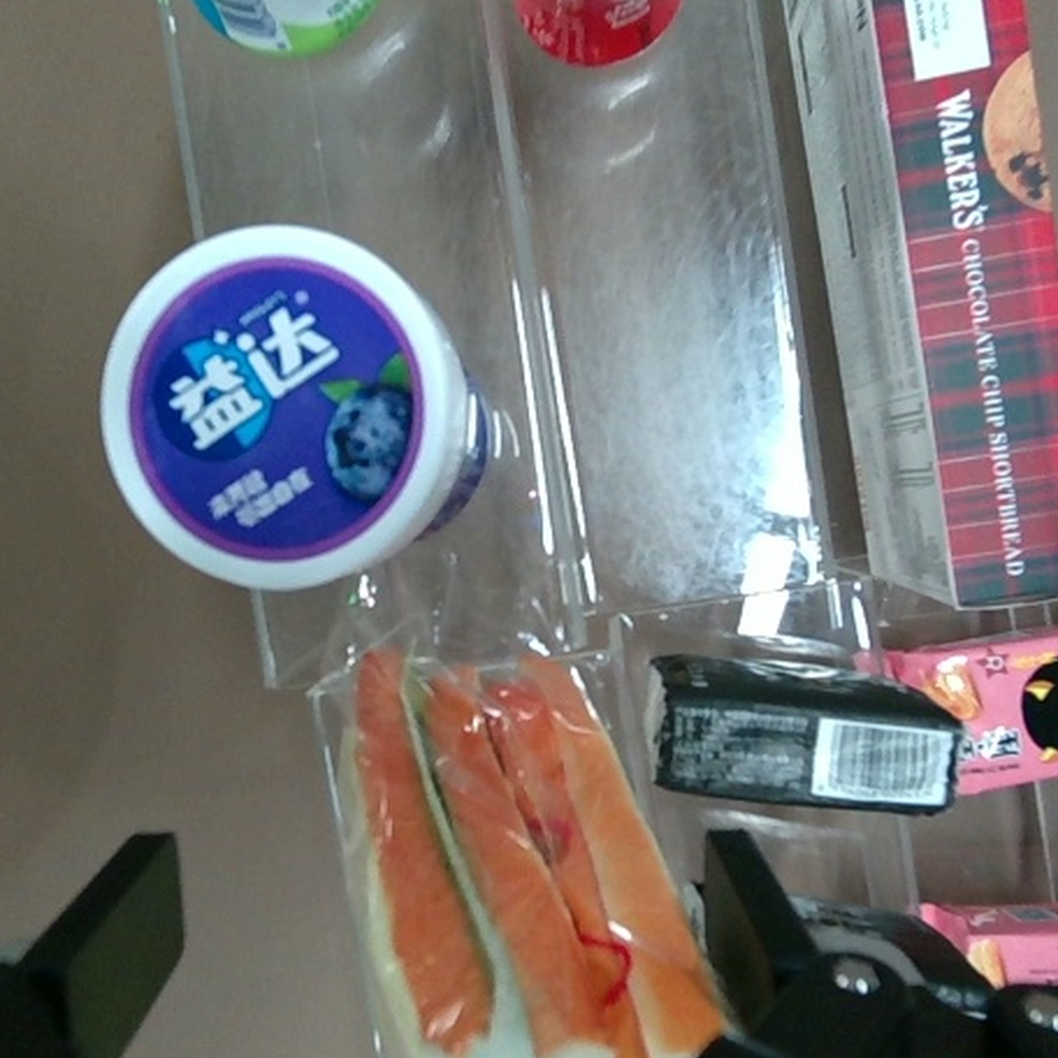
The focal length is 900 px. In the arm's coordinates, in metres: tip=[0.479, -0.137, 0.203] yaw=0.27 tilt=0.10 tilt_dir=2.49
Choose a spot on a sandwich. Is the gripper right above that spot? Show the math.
Sandwich: at (520, 871)
Where the gripper would land: (450, 839)
Offset right in the picture: about 0.012 m
Offset up in the picture: about 0.000 m
Picture right, in the arm's axes = (cos(yaw), sin(yaw)) = (cos(0.27), sin(0.27)) = (0.964, 0.267)
Picture up, in the arm's axes = (-sin(yaw), cos(yaw)) = (-0.267, 0.964)
Move = offset right * picture right + offset up * picture up = 0.012 * (0.964, 0.267) + 0.000 * (-0.267, 0.964) = (0.012, 0.003) m
Goal = tip + move = (0.479, -0.137) + (0.012, 0.003) = (0.491, -0.134) m
Distance to move = sqrt(0.012^2 + 0.003^2) = 0.012 m
Lined up (within 0.02 m)? 0.012 < 0.02, so yes
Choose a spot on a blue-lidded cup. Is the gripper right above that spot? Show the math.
Blue-lidded cup: at (284, 407)
Where the gripper would land: (450, 839)
Offset right in the picture: about -0.020 m
Offset up in the picture: about 0.073 m
Picture right, in the arm's axes = (cos(yaw), sin(yaw)) = (cos(0.27), sin(0.27)) = (0.964, 0.267)
Picture up, in the arm's axes = (-sin(yaw), cos(yaw)) = (-0.267, 0.964)
Move = offset right * picture right + offset up * picture up = -0.020 * (0.964, 0.267) + 0.073 * (-0.267, 0.964) = (-0.039, 0.065) m
Goal = tip + move = (0.479, -0.137) + (-0.039, 0.065) = (0.440, -0.072) m
Distance to move = sqrt((-0.039)^2 + 0.065^2) = 0.076 m
Lined up (within 0.02 m)? 0.076 >= 0.02, so no
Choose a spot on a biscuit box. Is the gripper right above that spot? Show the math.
Biscuit box: at (940, 254)
Where the gripper would land: (450, 839)
Offset right in the picture: about 0.124 m
Offset up in the picture: about 0.122 m
Picture right, in the arm's axes = (cos(yaw), sin(yaw)) = (cos(0.27), sin(0.27)) = (0.964, 0.267)
Picture up, in the arm's axes = (-sin(yaw), cos(yaw)) = (-0.267, 0.964)
Move = offset right * picture right + offset up * picture up = 0.124 * (0.964, 0.267) + 0.122 * (-0.267, 0.964) = (0.087, 0.151) m
Goal = tip + move = (0.479, -0.137) + (0.087, 0.151) = (0.566, 0.014) m
Distance to move = sqrt(0.087^2 + 0.151^2) = 0.174 m
Lined up (within 0.02 m)? 0.174 >= 0.02, so no
